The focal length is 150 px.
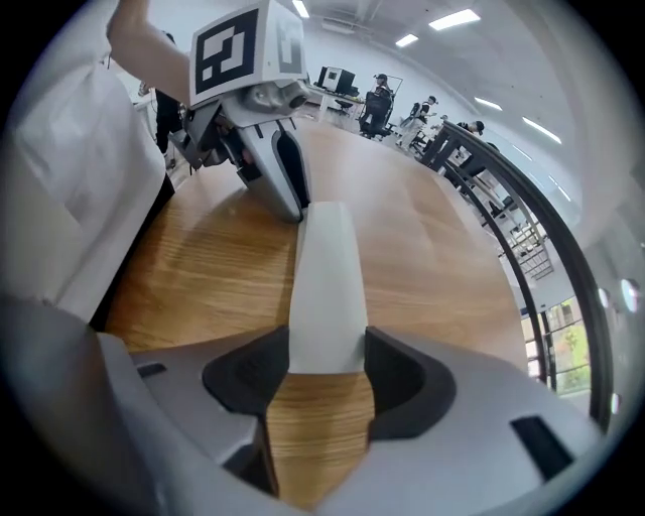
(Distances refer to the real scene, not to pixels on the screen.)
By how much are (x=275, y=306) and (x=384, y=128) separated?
3.259 meters

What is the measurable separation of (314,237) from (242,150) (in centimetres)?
10.2

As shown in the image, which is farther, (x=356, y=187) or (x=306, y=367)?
(x=356, y=187)

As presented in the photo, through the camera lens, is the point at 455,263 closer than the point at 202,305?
No

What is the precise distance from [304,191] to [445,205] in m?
0.422

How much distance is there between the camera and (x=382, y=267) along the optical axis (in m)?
0.175

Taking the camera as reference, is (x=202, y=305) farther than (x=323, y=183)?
No

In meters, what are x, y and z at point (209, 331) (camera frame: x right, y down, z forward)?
(-0.093, 0.062, 0.096)

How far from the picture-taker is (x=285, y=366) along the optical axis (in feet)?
0.274

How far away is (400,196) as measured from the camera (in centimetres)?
28.8

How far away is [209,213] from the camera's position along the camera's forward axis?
151mm

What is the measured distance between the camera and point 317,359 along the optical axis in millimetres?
97

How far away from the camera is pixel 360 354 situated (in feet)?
0.323

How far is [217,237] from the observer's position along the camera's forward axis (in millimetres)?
139

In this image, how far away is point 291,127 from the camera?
0.453ft

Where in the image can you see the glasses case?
[328, 271]

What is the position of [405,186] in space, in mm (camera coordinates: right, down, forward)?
(193, -159, 325)

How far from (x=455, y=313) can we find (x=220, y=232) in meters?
0.314
